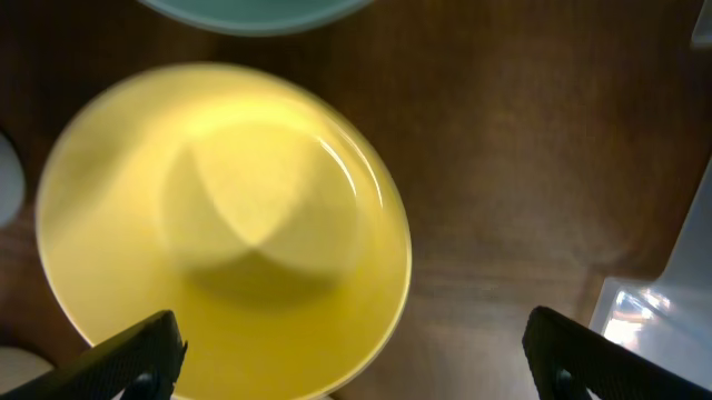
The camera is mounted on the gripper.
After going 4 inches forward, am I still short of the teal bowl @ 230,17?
no
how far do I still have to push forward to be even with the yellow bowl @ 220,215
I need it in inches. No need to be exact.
~3 inches
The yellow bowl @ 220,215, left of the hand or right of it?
left
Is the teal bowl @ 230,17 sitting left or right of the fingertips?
left
